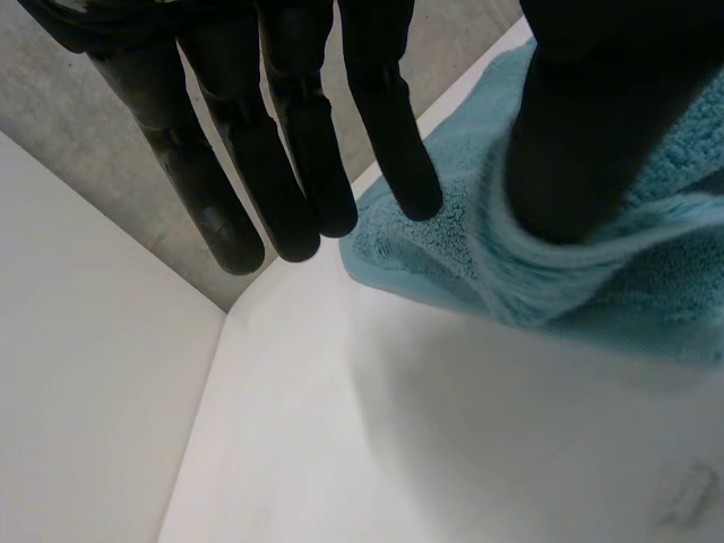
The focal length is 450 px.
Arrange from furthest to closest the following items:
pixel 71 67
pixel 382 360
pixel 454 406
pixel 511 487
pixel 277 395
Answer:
pixel 71 67 → pixel 277 395 → pixel 382 360 → pixel 454 406 → pixel 511 487

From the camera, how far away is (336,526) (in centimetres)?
17.7

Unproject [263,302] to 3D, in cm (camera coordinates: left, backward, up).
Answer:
(12.0, -53.4, -3.3)

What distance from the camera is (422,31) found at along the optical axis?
1.917 ft

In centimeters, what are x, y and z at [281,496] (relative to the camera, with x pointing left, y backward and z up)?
(4.1, -22.2, -11.1)

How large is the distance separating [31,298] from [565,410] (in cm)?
42.3

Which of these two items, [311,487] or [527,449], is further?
[311,487]

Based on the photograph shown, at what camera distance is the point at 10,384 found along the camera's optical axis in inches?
11.90

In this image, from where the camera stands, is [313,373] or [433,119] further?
[433,119]

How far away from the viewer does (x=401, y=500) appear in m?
0.16

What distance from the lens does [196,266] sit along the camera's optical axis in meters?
0.64

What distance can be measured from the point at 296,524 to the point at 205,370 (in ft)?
1.08

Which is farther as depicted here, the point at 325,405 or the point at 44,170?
the point at 44,170

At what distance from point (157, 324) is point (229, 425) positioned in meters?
0.21

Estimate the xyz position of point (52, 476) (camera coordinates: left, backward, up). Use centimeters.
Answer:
(19.5, -27.7, -12.7)

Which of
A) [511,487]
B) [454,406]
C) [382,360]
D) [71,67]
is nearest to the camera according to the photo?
[511,487]

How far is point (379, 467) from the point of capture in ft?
0.60

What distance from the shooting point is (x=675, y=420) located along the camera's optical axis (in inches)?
4.53

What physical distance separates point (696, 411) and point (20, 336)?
1.365ft

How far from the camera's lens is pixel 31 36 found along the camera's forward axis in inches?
20.49

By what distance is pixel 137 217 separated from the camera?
60.5cm

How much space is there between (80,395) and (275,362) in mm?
150

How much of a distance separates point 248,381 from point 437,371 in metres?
0.22
